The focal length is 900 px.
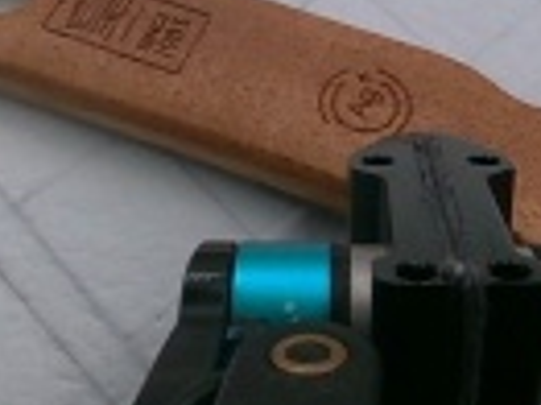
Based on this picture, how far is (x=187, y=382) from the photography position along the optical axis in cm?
7.3

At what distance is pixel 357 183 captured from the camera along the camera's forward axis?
8.8 cm

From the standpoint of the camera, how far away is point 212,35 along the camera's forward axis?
0.118 metres

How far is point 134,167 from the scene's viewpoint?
11.9 centimetres

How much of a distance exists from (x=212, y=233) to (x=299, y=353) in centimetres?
4.9

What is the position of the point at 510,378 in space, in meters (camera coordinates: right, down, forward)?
(0.019, 0.014, 0.071)

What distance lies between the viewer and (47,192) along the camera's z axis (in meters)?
0.117

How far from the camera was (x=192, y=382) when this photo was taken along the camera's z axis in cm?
7.3

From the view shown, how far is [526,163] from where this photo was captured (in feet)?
0.337

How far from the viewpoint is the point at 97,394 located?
4.13 inches

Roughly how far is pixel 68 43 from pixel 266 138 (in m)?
0.033

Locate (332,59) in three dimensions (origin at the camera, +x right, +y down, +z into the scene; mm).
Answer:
(8, -17, 108)

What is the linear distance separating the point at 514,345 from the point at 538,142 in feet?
0.131

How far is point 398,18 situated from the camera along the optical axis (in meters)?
0.131

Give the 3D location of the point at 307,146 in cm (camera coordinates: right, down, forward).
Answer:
(0.4, -0.7, 10.4)

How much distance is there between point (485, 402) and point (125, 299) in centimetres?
5.2
